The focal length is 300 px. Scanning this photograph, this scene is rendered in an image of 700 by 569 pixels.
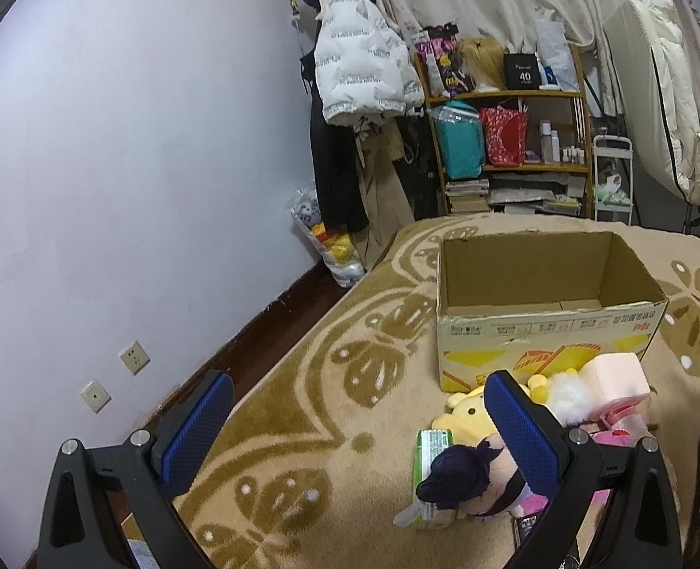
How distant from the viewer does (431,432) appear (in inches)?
7.86

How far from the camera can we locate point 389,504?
0.650 feet

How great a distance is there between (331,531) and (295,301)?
1.203m

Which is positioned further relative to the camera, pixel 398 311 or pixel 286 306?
pixel 286 306

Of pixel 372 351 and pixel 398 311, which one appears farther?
pixel 398 311

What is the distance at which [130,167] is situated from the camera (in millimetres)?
705

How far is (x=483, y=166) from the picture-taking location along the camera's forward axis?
1.085 metres

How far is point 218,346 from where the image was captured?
106.5cm

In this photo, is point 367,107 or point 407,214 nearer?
point 367,107

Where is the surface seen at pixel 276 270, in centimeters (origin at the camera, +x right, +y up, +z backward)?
(-32.1, 6.0, -126.9)

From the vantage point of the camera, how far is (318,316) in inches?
51.85

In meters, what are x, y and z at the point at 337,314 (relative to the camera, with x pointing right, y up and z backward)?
(-0.020, -0.048, -0.486)

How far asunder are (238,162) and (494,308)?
1051mm

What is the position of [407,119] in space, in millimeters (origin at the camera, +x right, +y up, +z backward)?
(257, 759, -1204)

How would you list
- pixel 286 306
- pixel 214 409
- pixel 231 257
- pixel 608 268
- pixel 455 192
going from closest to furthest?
1. pixel 214 409
2. pixel 608 268
3. pixel 231 257
4. pixel 455 192
5. pixel 286 306

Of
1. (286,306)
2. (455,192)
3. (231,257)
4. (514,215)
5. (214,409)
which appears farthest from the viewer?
(286,306)

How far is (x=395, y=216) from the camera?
1.267 metres

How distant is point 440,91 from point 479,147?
28.6 cm

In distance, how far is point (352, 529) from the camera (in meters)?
0.183

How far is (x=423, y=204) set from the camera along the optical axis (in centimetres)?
130.7

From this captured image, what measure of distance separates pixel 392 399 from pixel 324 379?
97 mm

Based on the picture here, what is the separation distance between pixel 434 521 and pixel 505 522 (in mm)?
76

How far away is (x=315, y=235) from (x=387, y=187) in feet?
1.204
